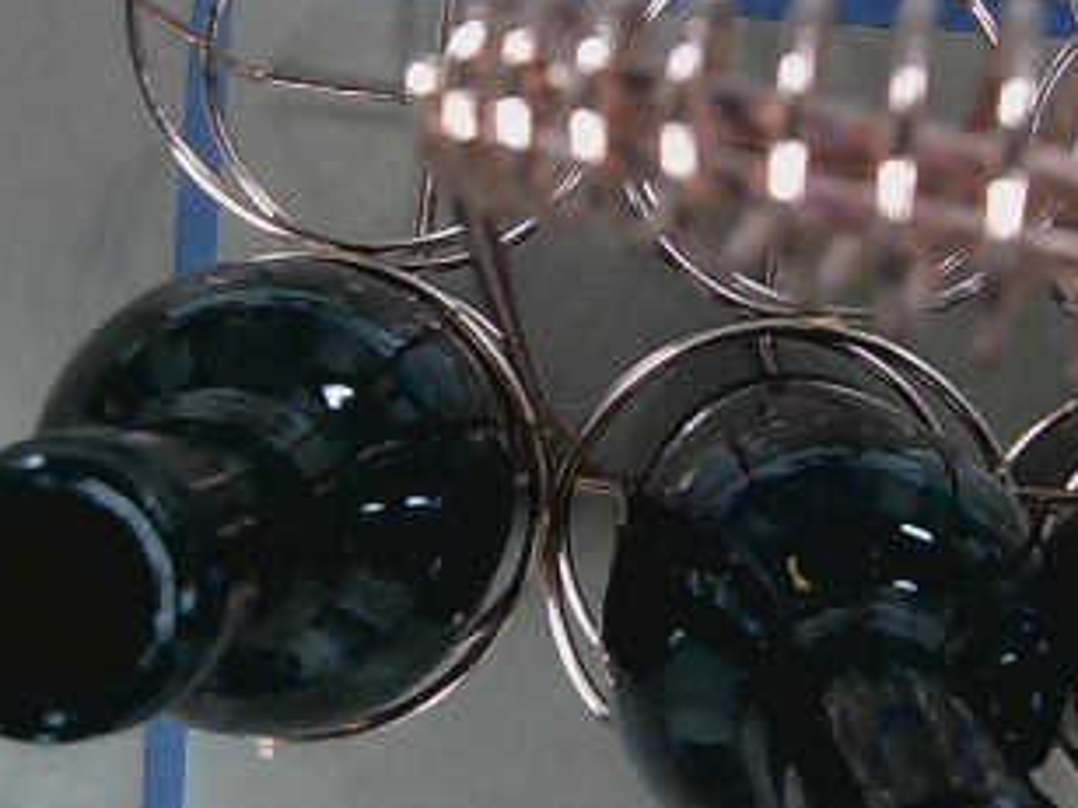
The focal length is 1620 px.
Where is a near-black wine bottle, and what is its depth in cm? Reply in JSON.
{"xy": [250, 526], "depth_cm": 18.7}
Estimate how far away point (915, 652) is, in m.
0.207
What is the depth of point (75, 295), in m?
0.394
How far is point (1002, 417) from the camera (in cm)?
40.1
